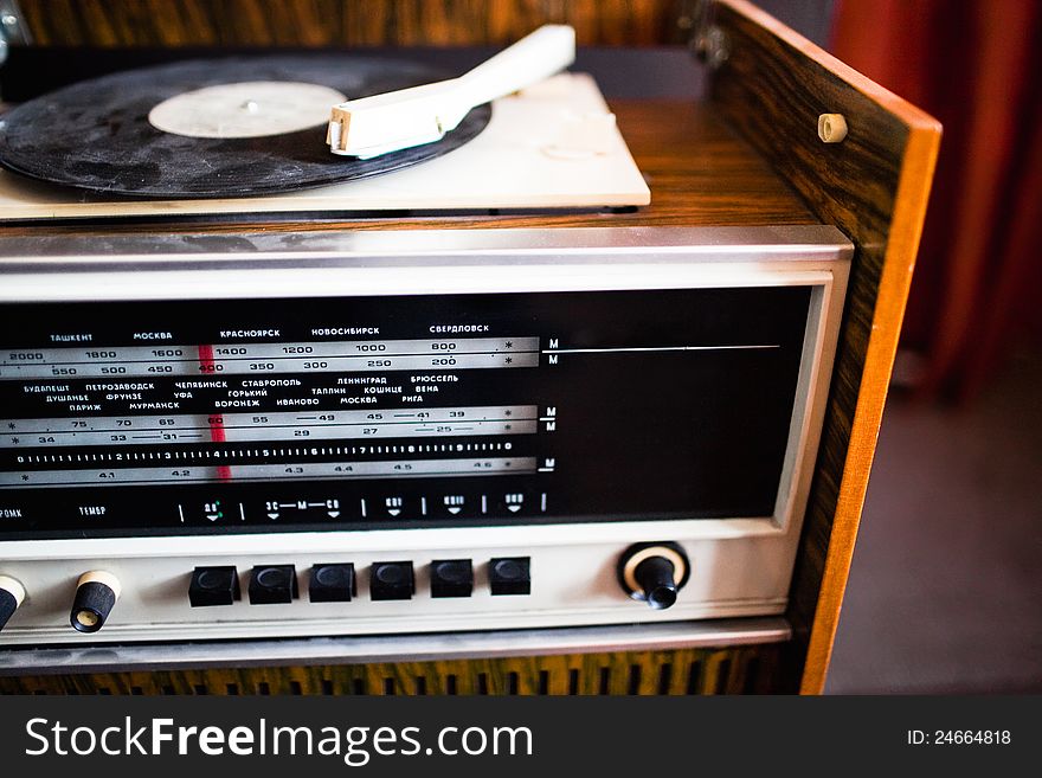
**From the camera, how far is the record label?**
68.6 cm

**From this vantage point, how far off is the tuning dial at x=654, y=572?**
64.2 cm

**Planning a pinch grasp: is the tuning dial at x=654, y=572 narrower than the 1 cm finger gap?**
Nope

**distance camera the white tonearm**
63.1 cm

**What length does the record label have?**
9.9 cm

